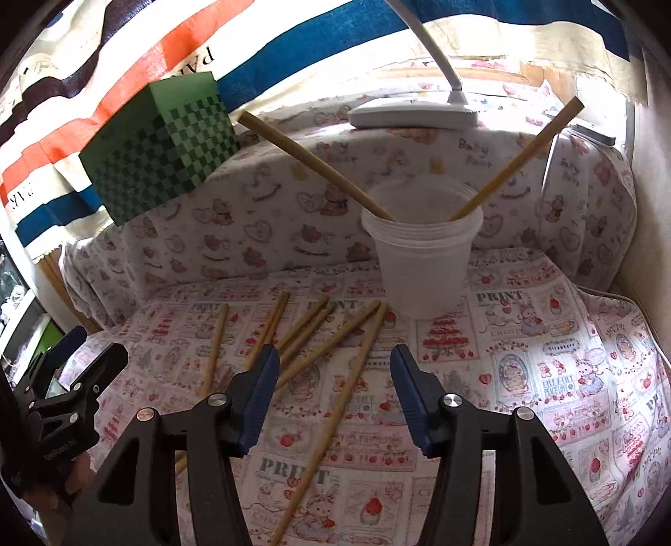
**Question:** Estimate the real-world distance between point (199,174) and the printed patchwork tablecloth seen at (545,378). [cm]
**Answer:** ~38.1 cm

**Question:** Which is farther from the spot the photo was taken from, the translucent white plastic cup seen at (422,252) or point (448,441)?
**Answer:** The translucent white plastic cup seen at (422,252)

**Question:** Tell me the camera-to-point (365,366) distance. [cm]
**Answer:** ~20.6 cm

